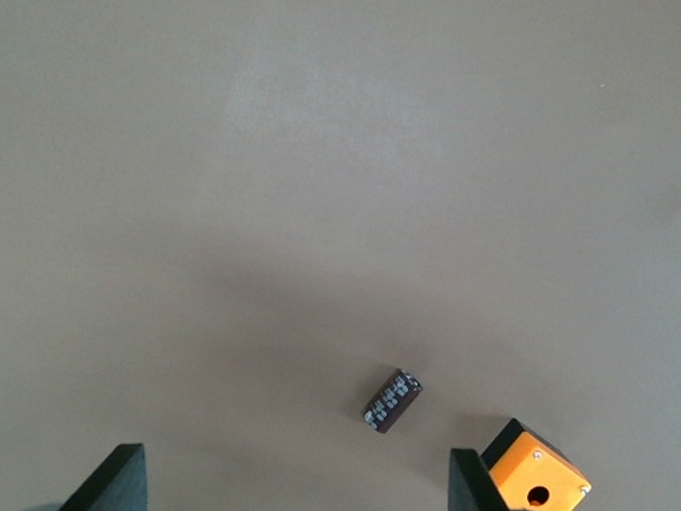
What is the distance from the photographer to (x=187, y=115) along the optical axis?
0.494 m

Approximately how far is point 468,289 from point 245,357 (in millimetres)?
237

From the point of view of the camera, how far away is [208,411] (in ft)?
1.750

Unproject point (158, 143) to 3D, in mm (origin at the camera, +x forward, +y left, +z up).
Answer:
(497, 174, 107)

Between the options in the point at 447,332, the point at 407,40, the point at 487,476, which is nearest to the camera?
the point at 487,476

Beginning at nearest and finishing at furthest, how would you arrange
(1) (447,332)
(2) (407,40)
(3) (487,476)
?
(3) (487,476)
(2) (407,40)
(1) (447,332)

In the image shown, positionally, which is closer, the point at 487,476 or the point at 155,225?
the point at 487,476

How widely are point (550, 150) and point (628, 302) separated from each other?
0.574 feet

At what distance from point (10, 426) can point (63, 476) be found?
78mm

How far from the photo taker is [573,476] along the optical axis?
0.481 metres

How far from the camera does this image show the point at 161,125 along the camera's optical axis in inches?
19.46

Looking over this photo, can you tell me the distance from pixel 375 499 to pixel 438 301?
0.227m

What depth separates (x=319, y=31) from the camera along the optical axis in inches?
19.08

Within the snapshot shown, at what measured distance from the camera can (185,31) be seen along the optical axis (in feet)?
1.585

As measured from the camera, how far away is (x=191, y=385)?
530 mm

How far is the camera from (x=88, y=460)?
540 mm

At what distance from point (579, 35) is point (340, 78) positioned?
0.227 m

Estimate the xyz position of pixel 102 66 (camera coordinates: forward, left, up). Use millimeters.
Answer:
(487, 224, 178)

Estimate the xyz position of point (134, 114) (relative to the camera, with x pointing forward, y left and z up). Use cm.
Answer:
(49.3, 19.6, 13.4)

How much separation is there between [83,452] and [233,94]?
0.404m

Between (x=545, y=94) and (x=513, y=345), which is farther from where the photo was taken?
(x=513, y=345)

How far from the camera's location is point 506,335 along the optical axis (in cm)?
52.5
